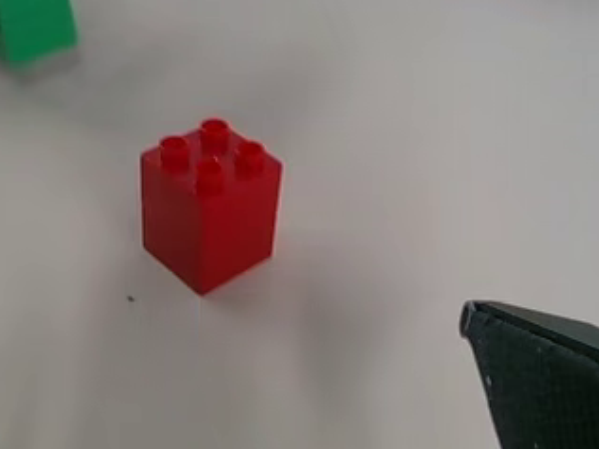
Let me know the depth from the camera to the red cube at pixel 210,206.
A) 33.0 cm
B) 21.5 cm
B

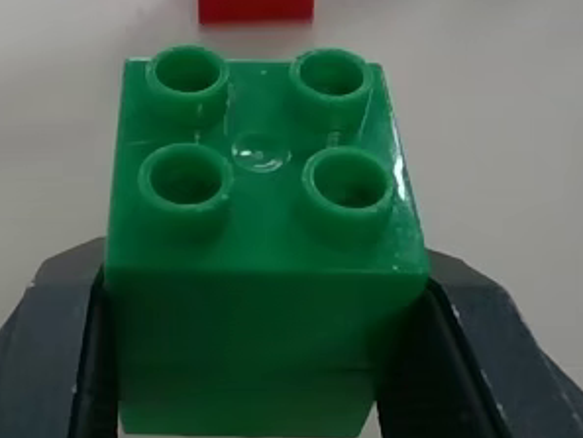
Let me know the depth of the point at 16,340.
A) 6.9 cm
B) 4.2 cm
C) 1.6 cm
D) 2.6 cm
A

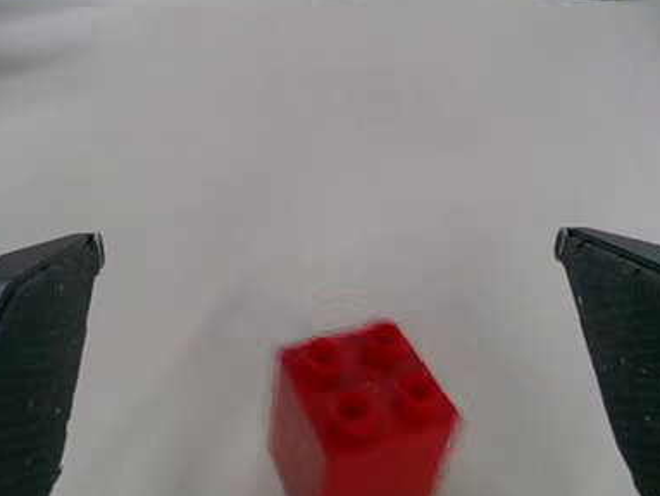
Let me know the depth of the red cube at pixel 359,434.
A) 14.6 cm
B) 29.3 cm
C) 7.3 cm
A

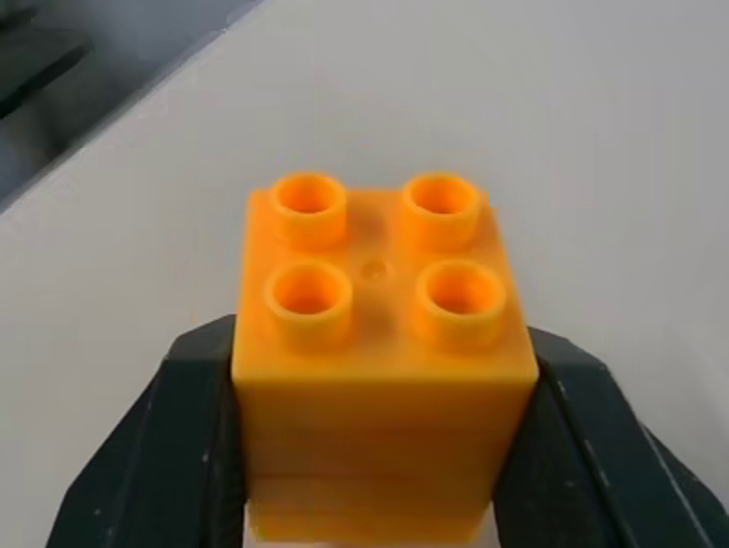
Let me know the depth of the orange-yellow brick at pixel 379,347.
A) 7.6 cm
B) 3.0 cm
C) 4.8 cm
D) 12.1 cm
A

